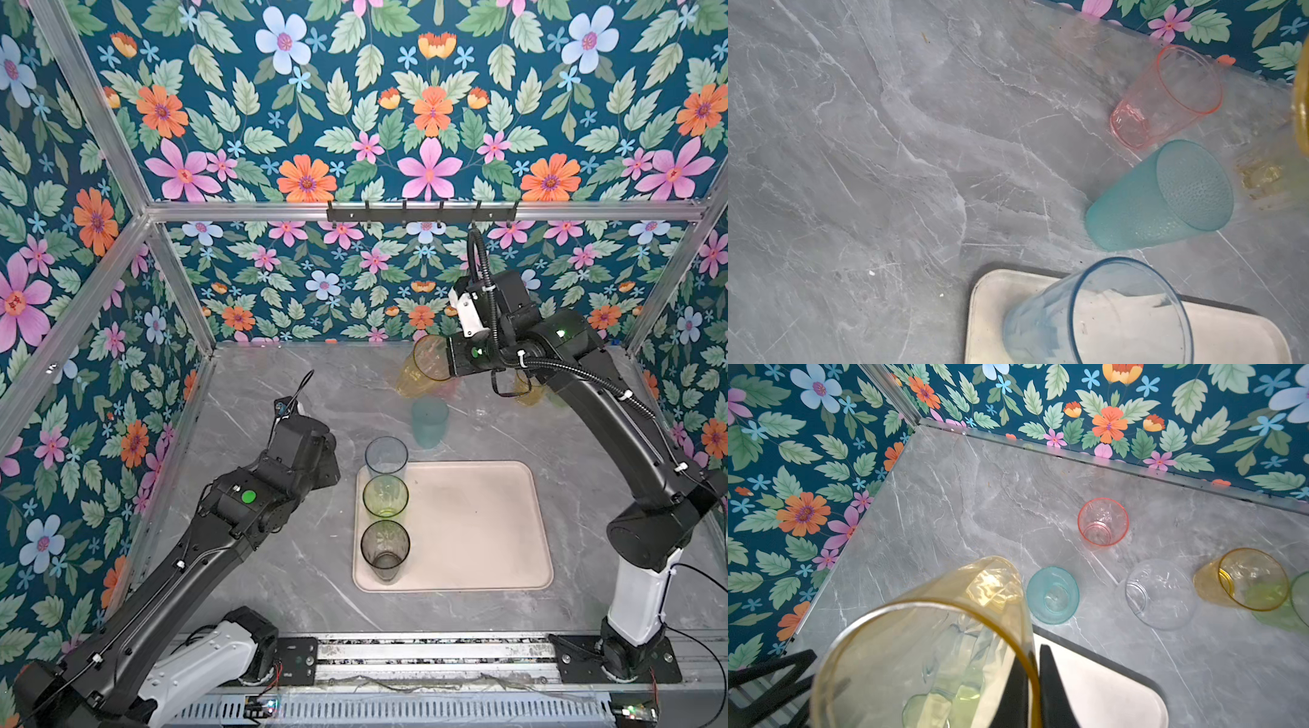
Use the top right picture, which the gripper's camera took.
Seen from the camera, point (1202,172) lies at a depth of 323 millimeters.
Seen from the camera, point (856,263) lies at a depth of 275 millimeters.
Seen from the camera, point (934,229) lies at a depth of 320 millimeters.
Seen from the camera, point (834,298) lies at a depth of 256 millimeters.
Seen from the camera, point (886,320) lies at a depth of 267 millimeters.
